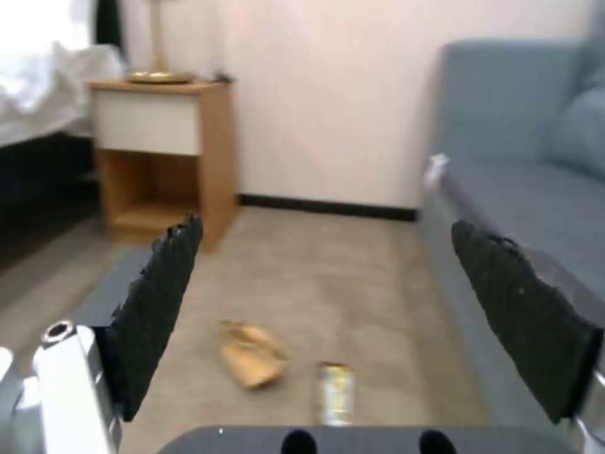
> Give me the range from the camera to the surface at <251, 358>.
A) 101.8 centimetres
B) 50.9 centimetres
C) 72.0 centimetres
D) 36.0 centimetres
C
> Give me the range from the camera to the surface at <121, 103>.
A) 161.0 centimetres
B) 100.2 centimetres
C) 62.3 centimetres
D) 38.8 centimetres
B
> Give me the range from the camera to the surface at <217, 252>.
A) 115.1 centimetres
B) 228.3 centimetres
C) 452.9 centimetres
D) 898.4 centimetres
A
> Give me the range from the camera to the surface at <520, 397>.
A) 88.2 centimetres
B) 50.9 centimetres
B
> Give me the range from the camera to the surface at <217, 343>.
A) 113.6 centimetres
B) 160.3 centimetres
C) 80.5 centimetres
C
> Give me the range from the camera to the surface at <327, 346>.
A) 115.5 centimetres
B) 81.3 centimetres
B
